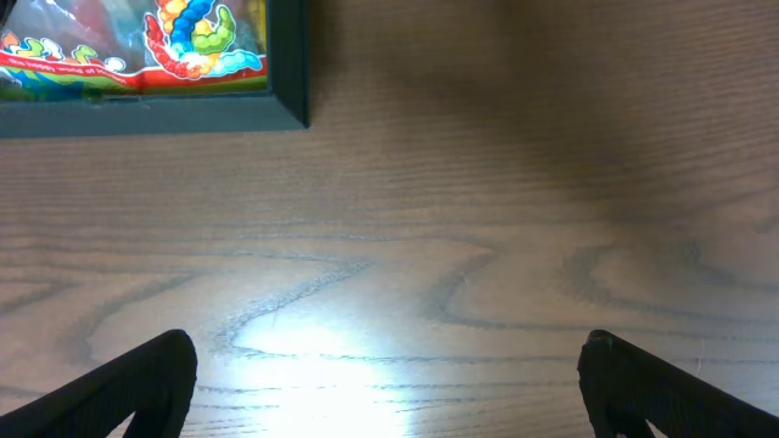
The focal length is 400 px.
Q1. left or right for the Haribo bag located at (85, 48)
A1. left

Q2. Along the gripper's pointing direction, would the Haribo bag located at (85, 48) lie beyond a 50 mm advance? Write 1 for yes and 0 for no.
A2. 1

